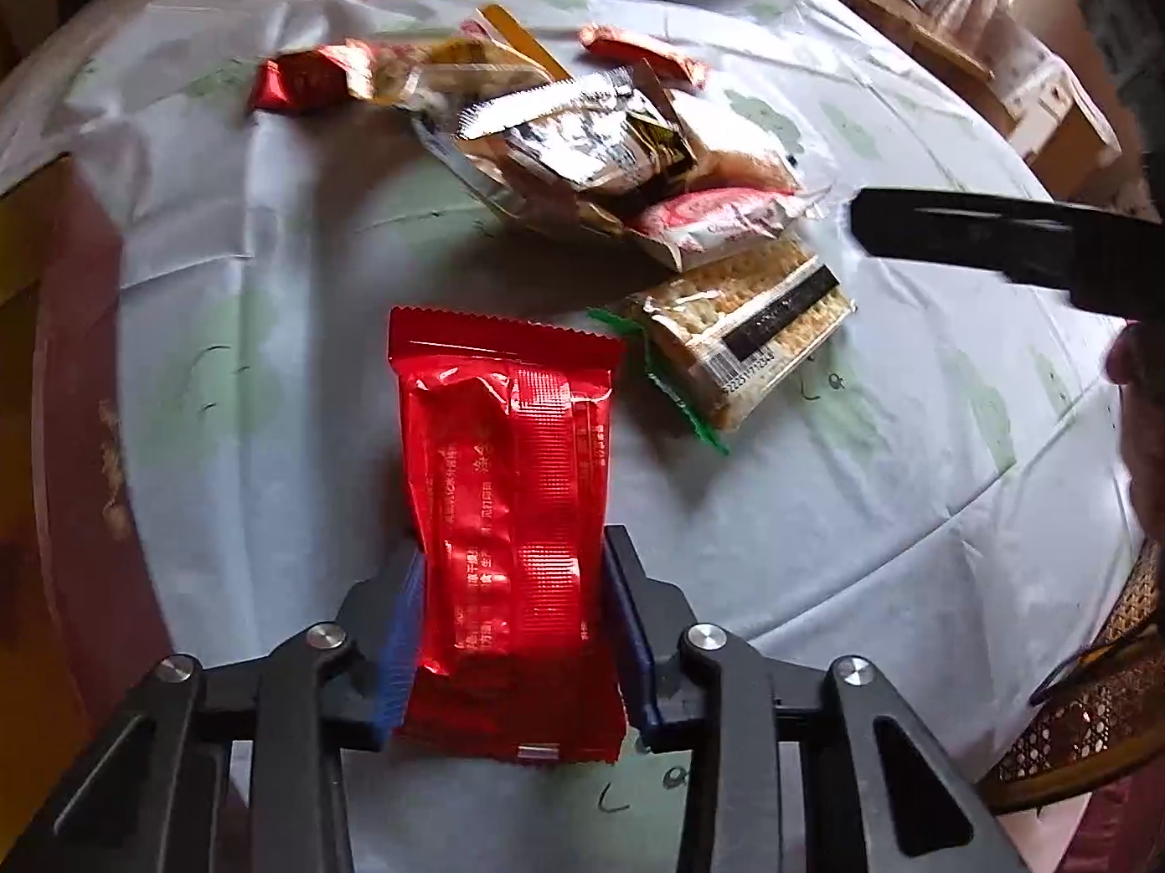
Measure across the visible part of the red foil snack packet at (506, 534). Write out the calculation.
Actual size ≈ 4.1 cm
Endpoints: (416, 535), (603, 533)
Size in the image = √((603 − 416)² + (535 − 533)²) = 187 px
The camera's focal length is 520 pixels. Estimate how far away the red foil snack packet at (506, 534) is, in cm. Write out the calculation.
Distance = focal length × actual size / size in the image = 520 × 4.1 / 187 = 11.4 cm
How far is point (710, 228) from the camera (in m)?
0.169
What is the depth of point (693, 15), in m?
0.342
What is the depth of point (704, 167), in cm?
19.6
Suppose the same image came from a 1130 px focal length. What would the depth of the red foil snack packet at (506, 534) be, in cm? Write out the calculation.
Distance = focal length × actual size / size in the image = 1130 × 4.1 / 187 = 24.8 cm
